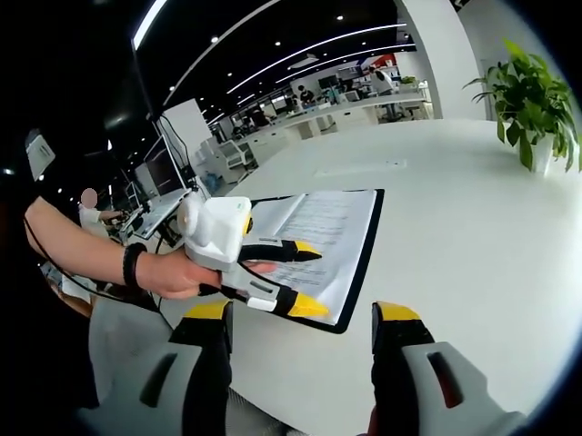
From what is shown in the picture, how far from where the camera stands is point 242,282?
7.85 inches

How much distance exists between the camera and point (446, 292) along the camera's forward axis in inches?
6.82

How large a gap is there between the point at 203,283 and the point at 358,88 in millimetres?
5109

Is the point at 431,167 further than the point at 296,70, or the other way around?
the point at 296,70

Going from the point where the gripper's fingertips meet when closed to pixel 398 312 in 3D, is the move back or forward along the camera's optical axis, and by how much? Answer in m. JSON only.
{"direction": "back", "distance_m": 0.043}

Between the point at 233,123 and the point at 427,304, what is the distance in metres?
5.88

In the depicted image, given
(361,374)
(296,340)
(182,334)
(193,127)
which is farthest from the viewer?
(193,127)

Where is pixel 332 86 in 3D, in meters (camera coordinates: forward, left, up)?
(4.616, -1.003, 4.034)

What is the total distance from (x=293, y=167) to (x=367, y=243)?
0.55 metres

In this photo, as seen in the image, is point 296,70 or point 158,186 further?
point 296,70

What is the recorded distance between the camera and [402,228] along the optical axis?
0.949 ft

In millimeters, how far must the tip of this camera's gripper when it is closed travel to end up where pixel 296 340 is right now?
122

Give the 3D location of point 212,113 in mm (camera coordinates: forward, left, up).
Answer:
(4477, 2486, 3146)

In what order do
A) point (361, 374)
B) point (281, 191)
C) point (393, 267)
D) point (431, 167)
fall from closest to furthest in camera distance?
point (361, 374)
point (393, 267)
point (431, 167)
point (281, 191)

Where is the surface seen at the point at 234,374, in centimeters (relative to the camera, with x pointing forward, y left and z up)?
(18.7, 8.7, -20.6)

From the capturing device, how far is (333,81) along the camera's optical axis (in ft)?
14.79

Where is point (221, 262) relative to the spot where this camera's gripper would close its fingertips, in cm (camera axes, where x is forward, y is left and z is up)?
(5.7, 8.3, 2.1)

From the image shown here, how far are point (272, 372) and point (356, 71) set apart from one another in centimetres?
551.6

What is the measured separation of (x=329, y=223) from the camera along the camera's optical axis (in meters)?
0.36

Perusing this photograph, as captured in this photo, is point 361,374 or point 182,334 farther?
point 361,374

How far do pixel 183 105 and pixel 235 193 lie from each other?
183.57 inches

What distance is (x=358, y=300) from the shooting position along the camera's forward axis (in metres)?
0.23

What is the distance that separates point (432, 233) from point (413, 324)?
244 mm

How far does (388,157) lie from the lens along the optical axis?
1.709 ft

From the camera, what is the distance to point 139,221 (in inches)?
26.63

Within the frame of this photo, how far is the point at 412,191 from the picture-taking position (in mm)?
353

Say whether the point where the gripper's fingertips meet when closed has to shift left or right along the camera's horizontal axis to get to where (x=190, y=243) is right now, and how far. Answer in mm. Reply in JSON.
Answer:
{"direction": "left", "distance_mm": 116}
